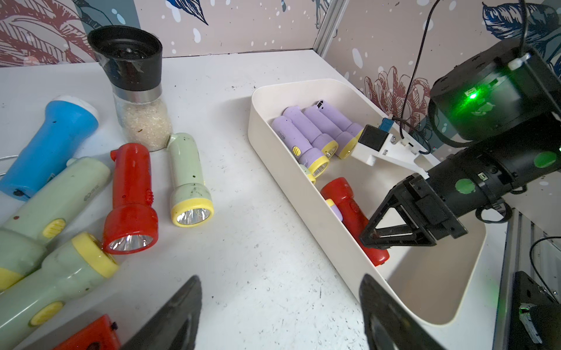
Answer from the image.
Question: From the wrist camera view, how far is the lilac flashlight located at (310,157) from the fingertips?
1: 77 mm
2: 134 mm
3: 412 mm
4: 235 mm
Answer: 4

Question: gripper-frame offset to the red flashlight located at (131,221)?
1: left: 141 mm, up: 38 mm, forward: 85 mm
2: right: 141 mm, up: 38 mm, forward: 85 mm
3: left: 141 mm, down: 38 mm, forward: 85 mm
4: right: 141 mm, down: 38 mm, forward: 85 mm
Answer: 3

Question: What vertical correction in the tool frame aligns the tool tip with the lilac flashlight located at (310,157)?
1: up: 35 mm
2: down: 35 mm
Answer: 2

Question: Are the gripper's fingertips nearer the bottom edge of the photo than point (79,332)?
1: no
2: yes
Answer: 1

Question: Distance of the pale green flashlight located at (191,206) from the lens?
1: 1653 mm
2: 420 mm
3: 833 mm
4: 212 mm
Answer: 4

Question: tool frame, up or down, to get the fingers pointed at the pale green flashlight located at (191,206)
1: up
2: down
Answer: 2

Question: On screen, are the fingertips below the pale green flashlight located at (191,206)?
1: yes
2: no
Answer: 1

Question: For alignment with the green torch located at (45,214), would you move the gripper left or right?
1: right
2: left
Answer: 2

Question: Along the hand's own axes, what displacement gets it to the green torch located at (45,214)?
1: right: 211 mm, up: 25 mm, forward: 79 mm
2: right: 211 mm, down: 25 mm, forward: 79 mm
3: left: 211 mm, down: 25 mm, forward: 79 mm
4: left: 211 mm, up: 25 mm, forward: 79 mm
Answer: 3

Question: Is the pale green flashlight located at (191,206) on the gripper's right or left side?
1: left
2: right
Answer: 1

